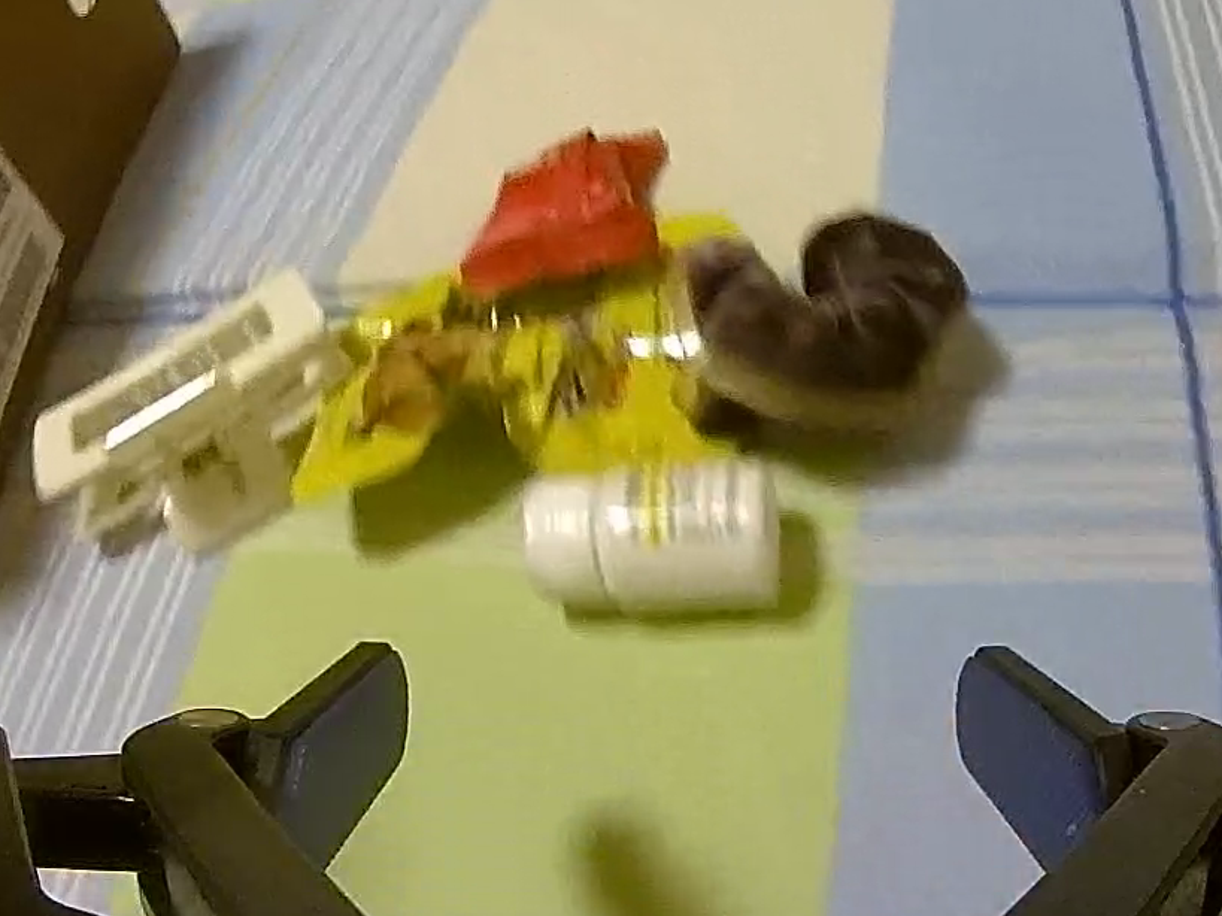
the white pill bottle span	1.9 inches.
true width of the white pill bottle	1.1 inches.
